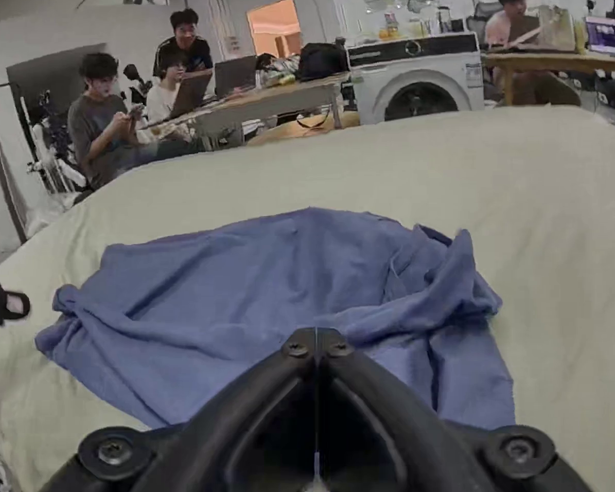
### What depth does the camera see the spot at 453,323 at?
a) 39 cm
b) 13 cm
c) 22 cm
c) 22 cm

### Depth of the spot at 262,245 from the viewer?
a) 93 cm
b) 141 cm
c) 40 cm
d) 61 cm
c) 40 cm

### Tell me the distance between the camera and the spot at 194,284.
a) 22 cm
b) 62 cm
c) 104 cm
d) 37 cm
d) 37 cm

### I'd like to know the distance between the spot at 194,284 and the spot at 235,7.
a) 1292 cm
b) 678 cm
b) 678 cm

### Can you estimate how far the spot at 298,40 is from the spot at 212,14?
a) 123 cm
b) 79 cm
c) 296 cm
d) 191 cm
d) 191 cm

